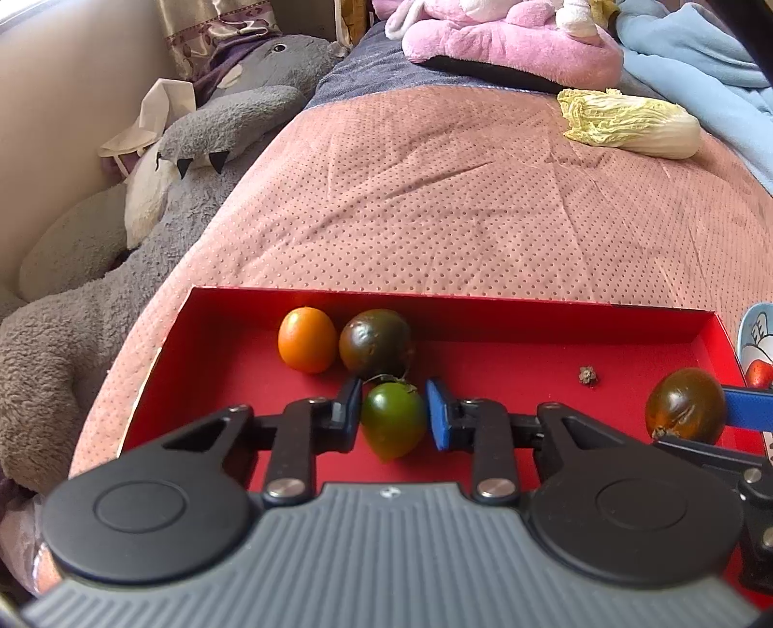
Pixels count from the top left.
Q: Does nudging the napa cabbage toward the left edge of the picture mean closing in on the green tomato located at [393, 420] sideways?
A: yes
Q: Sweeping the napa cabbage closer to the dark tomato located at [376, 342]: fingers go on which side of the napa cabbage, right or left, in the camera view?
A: right
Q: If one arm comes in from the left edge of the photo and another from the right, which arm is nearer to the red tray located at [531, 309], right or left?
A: right
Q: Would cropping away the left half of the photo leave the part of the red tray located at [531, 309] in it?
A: yes
